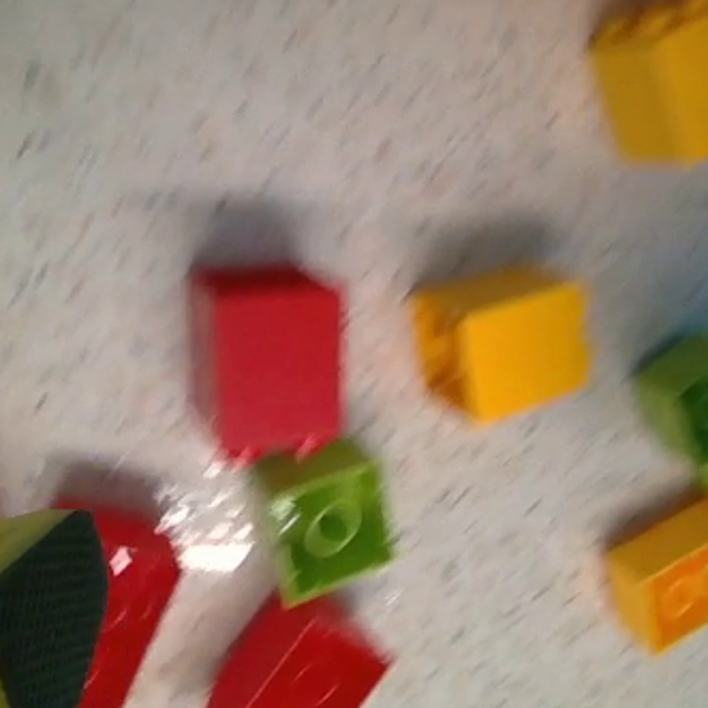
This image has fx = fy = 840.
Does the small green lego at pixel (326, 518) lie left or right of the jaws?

Left

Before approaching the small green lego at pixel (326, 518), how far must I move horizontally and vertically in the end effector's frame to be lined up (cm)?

2.3 cm to the left / 9.1 cm down

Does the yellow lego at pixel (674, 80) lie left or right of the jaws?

Right

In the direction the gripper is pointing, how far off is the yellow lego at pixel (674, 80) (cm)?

Approx. 16.2 cm

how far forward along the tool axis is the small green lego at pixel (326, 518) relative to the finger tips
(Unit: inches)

Approx. 3.8 in

